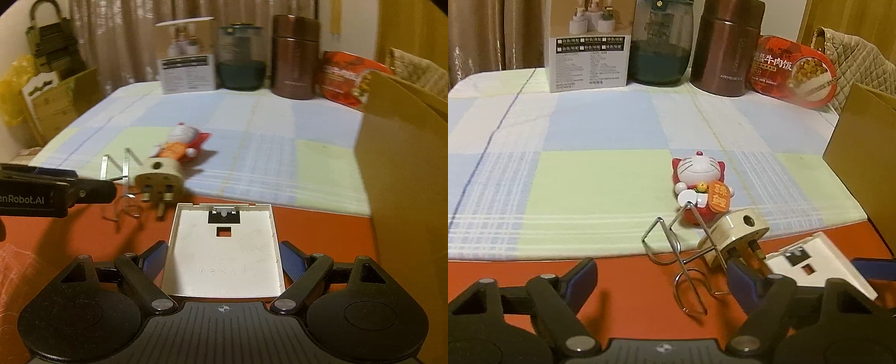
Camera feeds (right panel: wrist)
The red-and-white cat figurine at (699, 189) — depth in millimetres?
230 mm
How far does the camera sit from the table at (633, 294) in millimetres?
184 mm
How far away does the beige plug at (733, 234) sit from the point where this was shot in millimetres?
183 mm
